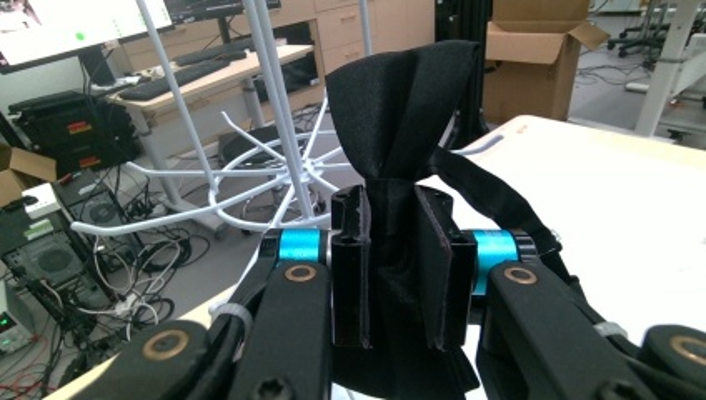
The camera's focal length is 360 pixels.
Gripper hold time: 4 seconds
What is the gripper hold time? 4 seconds
please estimate depth for the cloth at (408, 107)
(in metres) Tell me briefly. Close to 0.09 meters.
Give an estimate of the distance between the cloth at (408, 107) and the spot at (640, 29). (in metres) Tell me briefly. approx 4.58 meters
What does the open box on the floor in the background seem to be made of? It seems to be made of brown cardboard.
Which is closest to the camera between the spot at (127, 145) and the spot at (198, 242)? Tell me briefly. Going with the spot at (198, 242).
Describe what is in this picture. A black robot gripper with blue parts holds a piece of black fabric beside a white table, with a white metal rack, cardboard boxes and computer equipment in the cluttered room behind it.
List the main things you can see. Gripper, black fabric item, white rack, table, cardboard boxes, keyboards, monitor, computers, cables
